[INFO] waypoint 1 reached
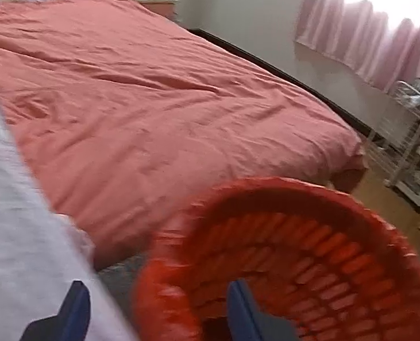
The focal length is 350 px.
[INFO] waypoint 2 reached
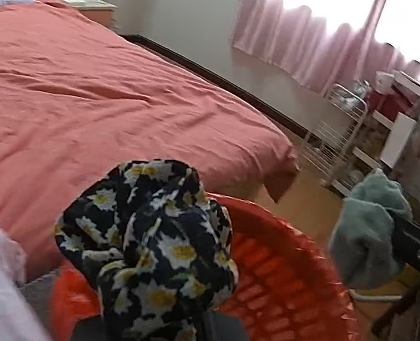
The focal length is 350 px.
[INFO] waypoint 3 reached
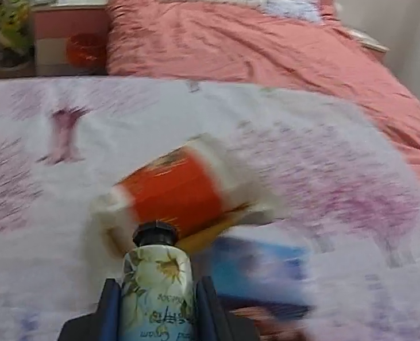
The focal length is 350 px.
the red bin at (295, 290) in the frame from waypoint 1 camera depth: 402 millimeters
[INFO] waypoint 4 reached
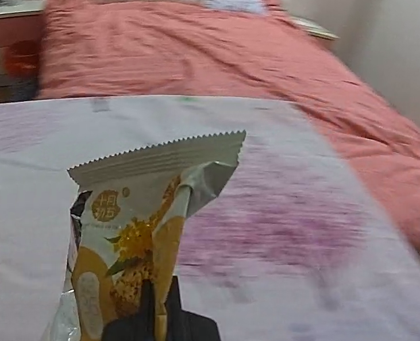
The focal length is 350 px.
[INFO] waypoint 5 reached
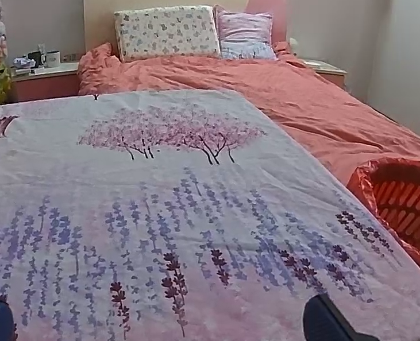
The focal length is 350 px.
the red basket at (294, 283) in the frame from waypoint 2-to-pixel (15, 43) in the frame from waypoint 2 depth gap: 866 millimeters
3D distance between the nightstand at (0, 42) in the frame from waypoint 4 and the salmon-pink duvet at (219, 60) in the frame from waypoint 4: 1172 millimeters
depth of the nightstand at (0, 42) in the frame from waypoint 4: 1551 millimeters
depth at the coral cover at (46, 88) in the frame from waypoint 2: 992 millimeters
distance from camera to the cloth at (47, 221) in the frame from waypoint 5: 289 millimeters
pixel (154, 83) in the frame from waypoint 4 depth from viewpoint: 1012 millimeters
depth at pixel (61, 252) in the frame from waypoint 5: 257 millimeters
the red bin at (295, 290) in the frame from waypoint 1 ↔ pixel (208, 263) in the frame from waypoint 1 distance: 127 millimeters
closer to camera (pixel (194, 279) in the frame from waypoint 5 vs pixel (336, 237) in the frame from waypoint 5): Pixel (194, 279) in the frame from waypoint 5
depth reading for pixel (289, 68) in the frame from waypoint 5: 2195 millimeters
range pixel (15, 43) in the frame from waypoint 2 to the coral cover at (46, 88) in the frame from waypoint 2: 476 millimeters
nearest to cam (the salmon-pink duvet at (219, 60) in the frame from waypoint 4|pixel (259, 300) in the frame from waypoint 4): Pixel (259, 300) in the frame from waypoint 4
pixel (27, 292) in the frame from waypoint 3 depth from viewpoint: 194 millimeters
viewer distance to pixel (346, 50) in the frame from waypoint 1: 2218 millimeters
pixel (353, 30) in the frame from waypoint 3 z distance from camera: 2487 millimeters
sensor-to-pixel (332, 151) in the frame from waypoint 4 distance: 436 millimeters
